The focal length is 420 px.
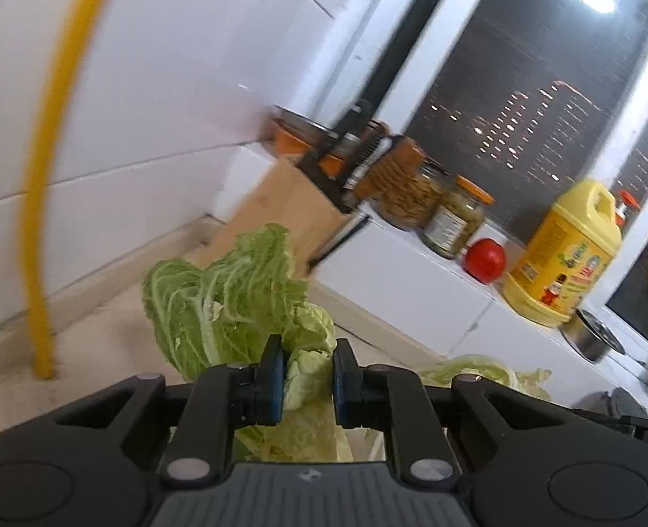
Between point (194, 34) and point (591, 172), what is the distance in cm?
67.1

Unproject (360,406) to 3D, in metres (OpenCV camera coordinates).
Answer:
(0.009, 0.036, 0.100)

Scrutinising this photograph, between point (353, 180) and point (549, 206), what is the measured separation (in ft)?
1.37

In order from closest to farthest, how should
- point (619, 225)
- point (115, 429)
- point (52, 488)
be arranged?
point (52, 488), point (115, 429), point (619, 225)

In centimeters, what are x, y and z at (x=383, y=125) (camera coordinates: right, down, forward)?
(7.3, -16.6, 48.3)

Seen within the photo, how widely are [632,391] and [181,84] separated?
2.871 ft

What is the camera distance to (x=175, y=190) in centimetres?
50.2

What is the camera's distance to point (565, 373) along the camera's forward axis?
0.61 metres

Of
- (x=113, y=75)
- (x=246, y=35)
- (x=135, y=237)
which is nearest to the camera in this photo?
(x=113, y=75)

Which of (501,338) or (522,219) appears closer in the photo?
(501,338)

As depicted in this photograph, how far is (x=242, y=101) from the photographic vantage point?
0.52 m

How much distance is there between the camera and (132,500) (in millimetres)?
48

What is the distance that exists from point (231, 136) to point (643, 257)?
2.590ft

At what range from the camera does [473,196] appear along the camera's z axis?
1.967 feet

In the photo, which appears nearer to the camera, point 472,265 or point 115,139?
point 115,139

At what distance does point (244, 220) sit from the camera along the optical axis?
1.748ft

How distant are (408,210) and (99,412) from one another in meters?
0.58

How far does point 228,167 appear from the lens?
0.62 metres

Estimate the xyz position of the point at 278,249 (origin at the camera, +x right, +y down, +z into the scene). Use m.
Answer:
(-0.017, -0.005, 0.157)

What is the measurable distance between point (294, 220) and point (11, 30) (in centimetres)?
38.3

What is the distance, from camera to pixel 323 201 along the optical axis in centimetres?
48.6

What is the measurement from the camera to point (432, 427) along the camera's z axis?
72mm

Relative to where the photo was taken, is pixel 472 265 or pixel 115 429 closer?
pixel 115 429
